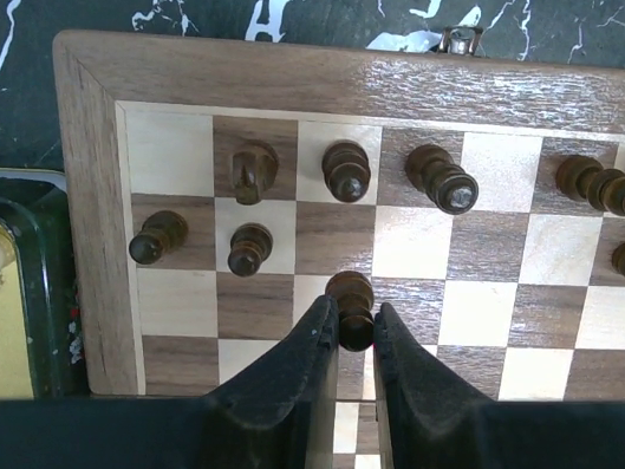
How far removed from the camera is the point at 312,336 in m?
0.11

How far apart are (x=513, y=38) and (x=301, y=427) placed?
189 mm

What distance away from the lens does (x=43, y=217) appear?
0.618ft

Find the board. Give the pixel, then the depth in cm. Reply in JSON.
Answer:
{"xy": [440, 86], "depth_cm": 18.2}

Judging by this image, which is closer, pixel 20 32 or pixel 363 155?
pixel 363 155

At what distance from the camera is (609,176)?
0.16 meters

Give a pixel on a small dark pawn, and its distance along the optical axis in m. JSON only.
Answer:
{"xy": [352, 299], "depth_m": 0.151}

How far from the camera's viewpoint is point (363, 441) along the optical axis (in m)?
0.23

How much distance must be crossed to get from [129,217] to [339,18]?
111 mm

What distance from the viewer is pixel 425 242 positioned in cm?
19.9

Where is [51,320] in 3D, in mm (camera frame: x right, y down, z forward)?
(-93, 31, 192)

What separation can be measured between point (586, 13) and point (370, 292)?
0.14 metres

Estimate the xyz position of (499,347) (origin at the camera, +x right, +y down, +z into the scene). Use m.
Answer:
(0.081, 0.049, 0.212)

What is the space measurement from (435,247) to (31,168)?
0.17 metres

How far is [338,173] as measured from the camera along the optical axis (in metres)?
0.15

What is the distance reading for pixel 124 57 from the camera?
0.601ft

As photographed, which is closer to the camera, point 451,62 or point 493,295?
point 451,62

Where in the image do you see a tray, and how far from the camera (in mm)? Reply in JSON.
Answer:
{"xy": [50, 269], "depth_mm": 190}

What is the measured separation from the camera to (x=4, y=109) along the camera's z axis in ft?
0.70
